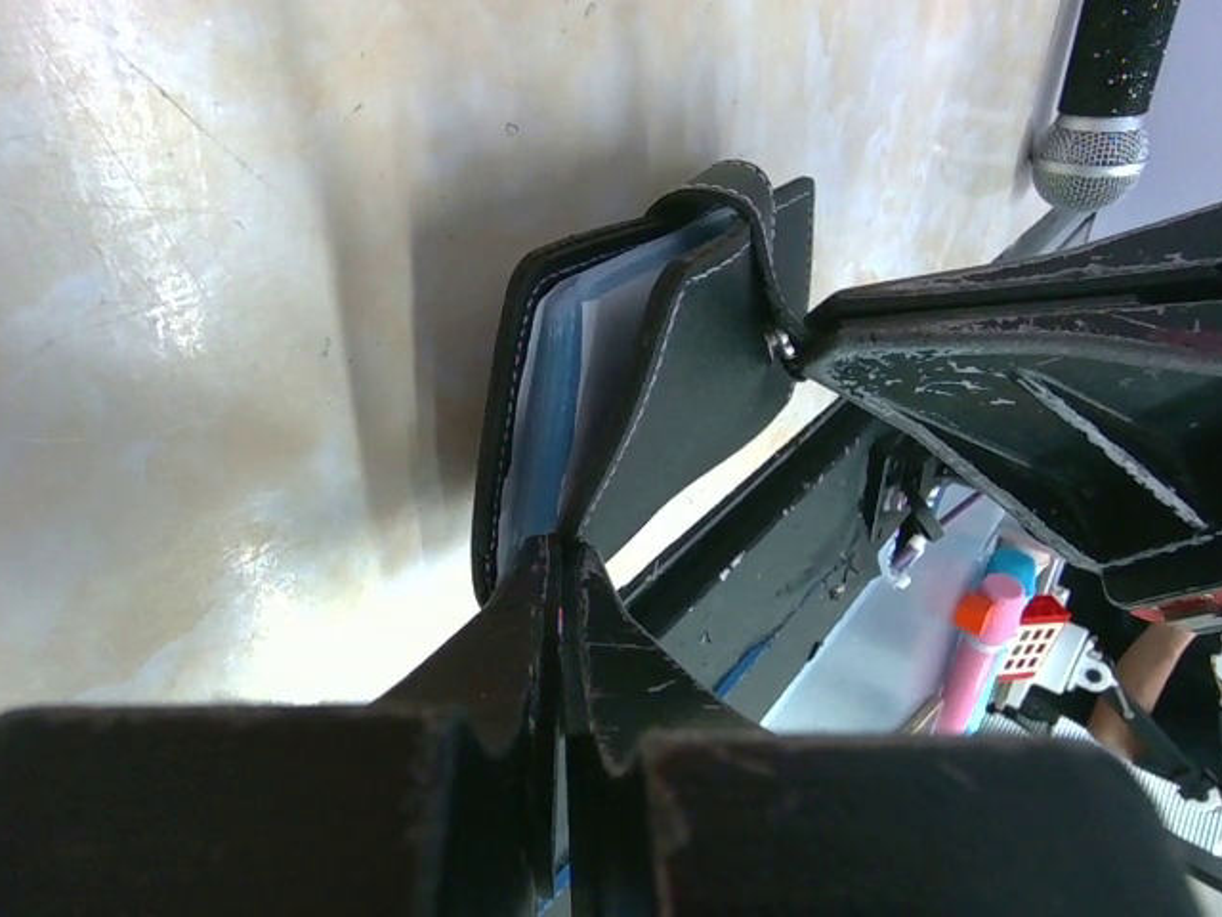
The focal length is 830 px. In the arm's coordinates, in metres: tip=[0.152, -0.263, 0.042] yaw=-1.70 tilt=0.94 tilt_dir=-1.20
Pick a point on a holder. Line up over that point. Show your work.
Holder: at (690, 363)
Spot straight below the gripper: (437, 507)
Gap right in the image ≈ 0.027 m
Gap up in the image ≈ 0.033 m
Image right, in the arm's axes = (cos(yaw), sin(yaw)) = (cos(-1.70), sin(-1.70)) = (-0.129, -0.992)
Image up, in the arm's axes = (-sin(yaw), cos(yaw)) = (0.992, -0.129)
Move = gap right · image right + gap up · image up = 0.027 · (-0.129, -0.992) + 0.033 · (0.992, -0.129) = (0.029, -0.031) m
New position = tip + move = (0.152, -0.263) + (0.029, -0.031) = (0.181, -0.294) m
Length of the move = √(0.029² + (-0.031)²) = 0.042 m
Already lined up (within 0.02 m)? 0.042 ≥ 0.02, so no
